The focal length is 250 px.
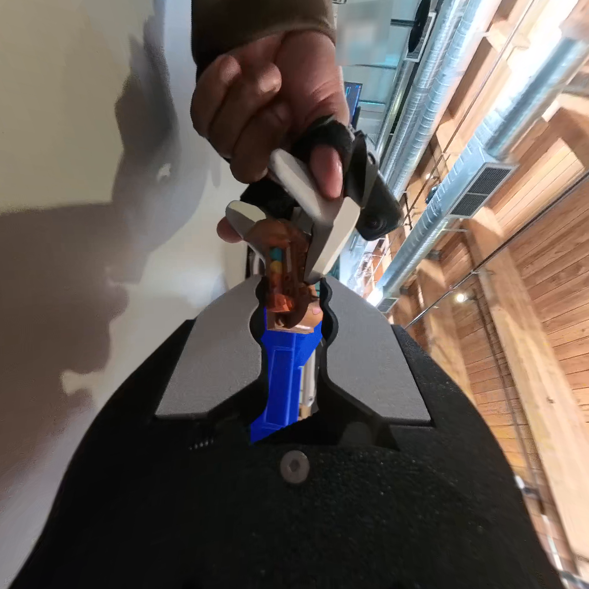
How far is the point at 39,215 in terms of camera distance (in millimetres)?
92

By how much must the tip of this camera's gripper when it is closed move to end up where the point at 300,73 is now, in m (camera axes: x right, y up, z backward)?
(0.004, 0.123, -0.003)

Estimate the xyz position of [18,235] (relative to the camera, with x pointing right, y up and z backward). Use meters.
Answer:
(-0.096, 0.021, -0.086)

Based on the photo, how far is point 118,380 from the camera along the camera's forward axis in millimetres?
145

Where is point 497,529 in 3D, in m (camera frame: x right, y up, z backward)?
(0.036, -0.042, -0.045)

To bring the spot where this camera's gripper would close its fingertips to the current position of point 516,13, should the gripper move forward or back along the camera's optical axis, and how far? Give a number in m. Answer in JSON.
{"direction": "forward", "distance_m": 3.145}

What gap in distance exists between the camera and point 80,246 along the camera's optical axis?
0.111 metres

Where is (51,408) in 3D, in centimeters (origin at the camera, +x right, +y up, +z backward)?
(-10.3, -4.9, -10.5)

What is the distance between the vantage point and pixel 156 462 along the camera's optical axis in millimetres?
53

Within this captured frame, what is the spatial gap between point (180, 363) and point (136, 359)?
11.0 centimetres

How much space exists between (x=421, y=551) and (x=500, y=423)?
3983 mm

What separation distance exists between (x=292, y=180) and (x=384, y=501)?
128 mm

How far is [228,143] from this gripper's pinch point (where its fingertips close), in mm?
99

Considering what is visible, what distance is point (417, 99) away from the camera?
459.9cm

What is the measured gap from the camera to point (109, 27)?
11.4cm

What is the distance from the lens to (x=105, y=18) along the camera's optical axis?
0.366 feet

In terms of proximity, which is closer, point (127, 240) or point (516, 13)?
point (127, 240)

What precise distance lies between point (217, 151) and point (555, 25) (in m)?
3.168

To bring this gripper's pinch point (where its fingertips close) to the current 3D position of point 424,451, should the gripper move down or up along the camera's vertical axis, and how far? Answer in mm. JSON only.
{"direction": "down", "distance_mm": 44}

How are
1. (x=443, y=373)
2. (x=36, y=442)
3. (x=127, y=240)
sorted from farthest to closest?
(x=127, y=240), (x=36, y=442), (x=443, y=373)

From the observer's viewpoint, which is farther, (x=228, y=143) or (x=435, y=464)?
(x=228, y=143)

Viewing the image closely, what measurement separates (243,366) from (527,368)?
10.300 feet

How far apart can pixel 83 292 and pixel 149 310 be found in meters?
0.054

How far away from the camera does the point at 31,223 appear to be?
90 millimetres

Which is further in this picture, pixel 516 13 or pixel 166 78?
pixel 516 13

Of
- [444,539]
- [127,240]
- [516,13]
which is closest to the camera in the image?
[444,539]

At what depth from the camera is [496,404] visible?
2.965 meters
